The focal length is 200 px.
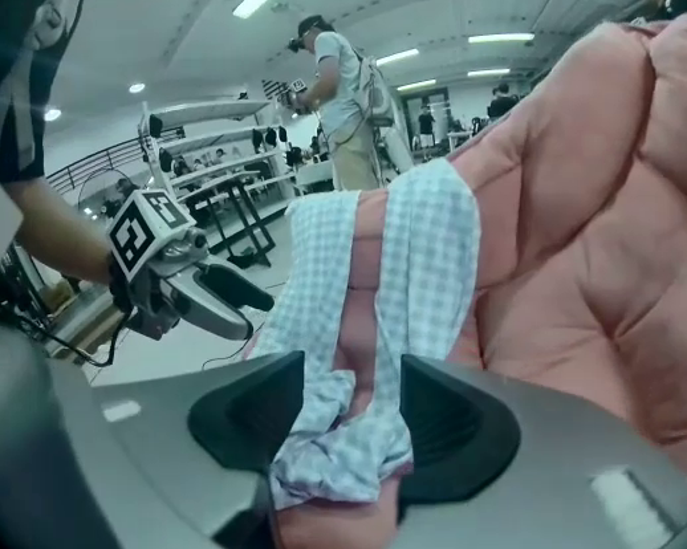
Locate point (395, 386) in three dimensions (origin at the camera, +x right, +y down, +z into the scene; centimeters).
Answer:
(6.7, 14.9, 24.4)

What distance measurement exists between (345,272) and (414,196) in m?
0.154

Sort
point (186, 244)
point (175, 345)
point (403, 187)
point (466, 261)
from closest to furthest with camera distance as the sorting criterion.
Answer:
point (186, 244), point (466, 261), point (403, 187), point (175, 345)

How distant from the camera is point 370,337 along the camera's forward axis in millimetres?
304

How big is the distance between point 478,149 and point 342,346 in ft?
1.224

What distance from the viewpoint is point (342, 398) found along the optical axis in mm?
258

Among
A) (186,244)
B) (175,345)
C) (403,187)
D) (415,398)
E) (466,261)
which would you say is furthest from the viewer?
(175,345)

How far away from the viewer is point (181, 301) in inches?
6.09

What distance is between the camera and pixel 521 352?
6.32 inches

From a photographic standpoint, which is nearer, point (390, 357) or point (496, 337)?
point (496, 337)

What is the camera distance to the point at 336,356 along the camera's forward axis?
306mm

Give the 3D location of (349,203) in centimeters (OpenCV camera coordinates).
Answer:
(0.9, -12.0, 32.4)

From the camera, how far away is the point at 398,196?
0.944ft

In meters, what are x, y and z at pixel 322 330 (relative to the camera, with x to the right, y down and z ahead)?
(-0.033, 0.090, 0.317)

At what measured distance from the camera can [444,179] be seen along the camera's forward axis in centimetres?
24.4

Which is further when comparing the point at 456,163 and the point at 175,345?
the point at 175,345

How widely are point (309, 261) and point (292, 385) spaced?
0.272m

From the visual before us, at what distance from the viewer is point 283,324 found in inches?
13.73

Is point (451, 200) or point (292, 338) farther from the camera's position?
point (292, 338)

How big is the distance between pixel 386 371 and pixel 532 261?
243 mm

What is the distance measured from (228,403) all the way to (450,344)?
24.8 cm

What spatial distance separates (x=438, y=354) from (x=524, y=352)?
0.321 feet

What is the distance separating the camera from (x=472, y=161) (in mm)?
234
